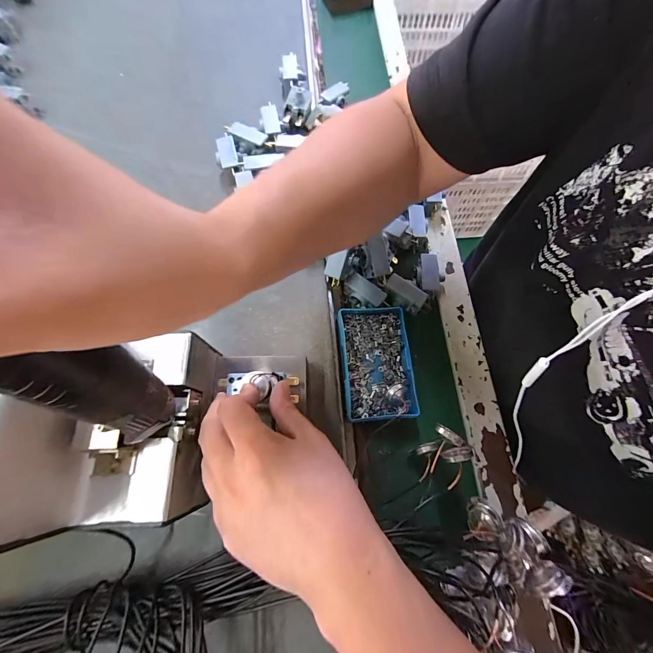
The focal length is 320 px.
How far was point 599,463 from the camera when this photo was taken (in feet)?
0.739

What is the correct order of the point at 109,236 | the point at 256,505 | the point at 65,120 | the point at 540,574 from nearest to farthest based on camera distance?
the point at 109,236 → the point at 256,505 → the point at 540,574 → the point at 65,120

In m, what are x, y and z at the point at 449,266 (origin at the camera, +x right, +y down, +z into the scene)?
(0.150, -0.071, 0.381)

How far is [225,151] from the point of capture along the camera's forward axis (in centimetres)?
36.8

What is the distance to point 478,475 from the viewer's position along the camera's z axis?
0.296 meters

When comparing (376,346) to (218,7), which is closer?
(376,346)

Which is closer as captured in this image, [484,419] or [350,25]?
[484,419]

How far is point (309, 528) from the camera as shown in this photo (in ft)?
0.564

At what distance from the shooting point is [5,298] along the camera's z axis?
0.217 feet

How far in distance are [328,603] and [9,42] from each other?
75.7cm

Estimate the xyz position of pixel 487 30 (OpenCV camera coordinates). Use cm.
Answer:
(9.8, -17.9, 19.1)

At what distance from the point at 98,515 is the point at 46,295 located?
0.196 metres

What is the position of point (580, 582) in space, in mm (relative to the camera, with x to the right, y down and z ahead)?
(469, 471, 570)

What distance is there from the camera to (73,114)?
0.418 meters

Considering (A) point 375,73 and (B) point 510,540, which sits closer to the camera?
(B) point 510,540

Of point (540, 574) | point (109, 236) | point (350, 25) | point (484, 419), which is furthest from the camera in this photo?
point (350, 25)

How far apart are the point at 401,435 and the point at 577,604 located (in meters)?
0.563

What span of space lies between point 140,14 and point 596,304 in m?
0.702

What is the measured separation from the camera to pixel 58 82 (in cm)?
43.5

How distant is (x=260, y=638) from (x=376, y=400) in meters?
0.204

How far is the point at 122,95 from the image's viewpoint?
0.426m

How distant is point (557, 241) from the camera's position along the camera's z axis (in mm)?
223

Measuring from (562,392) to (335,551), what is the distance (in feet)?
0.726
